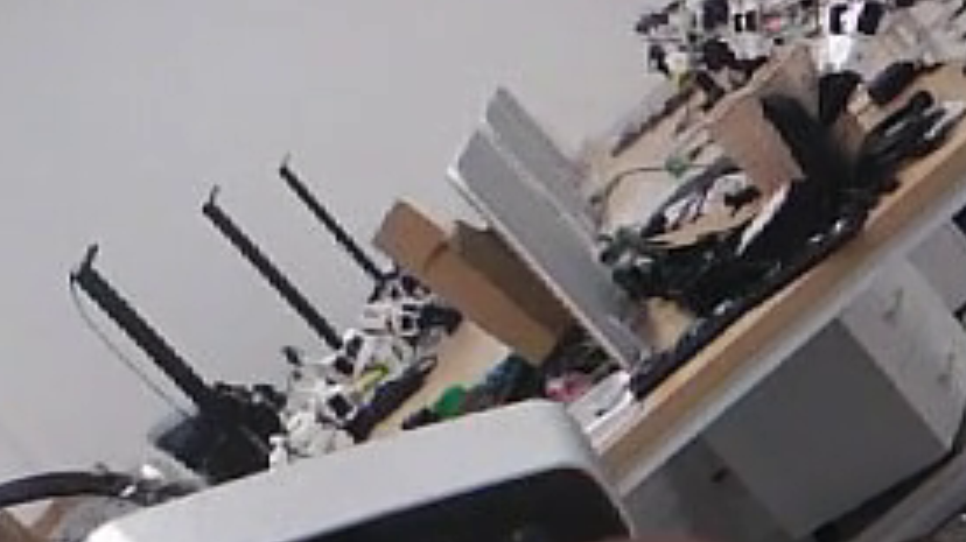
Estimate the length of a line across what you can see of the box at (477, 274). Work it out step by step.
True size ≈ 27.9 cm
Edge pixels: (394, 209), (559, 338)
Size in the image = √((559 - 394)² + (338 - 209)²) = 209 px
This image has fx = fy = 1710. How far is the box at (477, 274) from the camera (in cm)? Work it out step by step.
Distance from the camera = focal length × true size / size in the image = 1710 × 27.9 / 209 = 228.3 cm
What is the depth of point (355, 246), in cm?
506.5
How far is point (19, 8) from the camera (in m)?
4.936
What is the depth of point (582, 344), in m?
2.250
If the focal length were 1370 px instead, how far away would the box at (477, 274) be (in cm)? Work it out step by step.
Distance from the camera = focal length × true size / size in the image = 1370 × 27.9 / 209 = 182.9 cm
